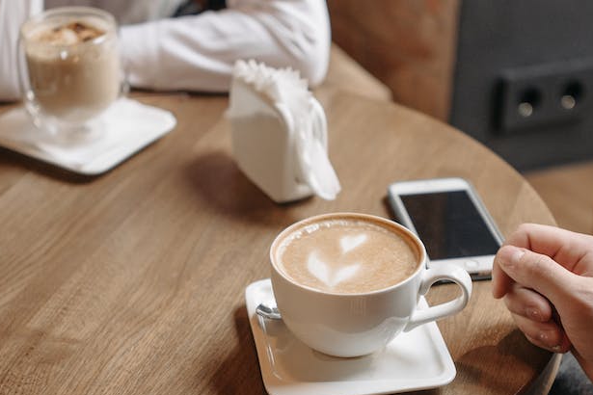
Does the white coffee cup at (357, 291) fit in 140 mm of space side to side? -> Yep.
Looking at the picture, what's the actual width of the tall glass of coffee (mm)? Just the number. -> 80
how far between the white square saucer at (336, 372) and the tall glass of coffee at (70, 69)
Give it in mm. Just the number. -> 367
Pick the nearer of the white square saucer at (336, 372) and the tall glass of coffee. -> white square saucer
